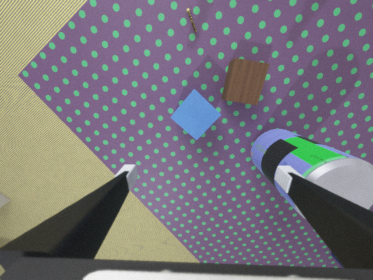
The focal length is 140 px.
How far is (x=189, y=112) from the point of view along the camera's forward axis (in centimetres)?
17.0

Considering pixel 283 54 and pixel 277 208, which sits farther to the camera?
pixel 277 208

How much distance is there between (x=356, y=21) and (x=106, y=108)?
350 millimetres

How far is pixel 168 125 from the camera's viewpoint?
22.1 cm

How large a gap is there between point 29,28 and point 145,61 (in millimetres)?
1052

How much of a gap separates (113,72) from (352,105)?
13.83 inches

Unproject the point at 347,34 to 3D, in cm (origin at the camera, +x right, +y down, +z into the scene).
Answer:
(20.6, -13.4, 17.9)

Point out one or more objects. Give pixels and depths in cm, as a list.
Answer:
- can [314, 165]: 12.6 cm
- bolt [191, 19]: 17.4 cm
- block [195, 115]: 17.1 cm

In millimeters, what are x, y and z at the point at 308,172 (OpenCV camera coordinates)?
(110, 29, 127)

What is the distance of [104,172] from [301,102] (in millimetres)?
1140

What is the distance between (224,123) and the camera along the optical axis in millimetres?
219

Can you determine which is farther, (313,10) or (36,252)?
(313,10)

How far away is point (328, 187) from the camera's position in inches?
4.90

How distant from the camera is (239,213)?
0.905 ft

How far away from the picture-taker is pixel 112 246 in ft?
4.12

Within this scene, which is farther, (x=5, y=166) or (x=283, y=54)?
(x=5, y=166)

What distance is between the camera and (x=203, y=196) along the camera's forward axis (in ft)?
0.87

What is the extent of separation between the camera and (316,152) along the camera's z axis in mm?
137
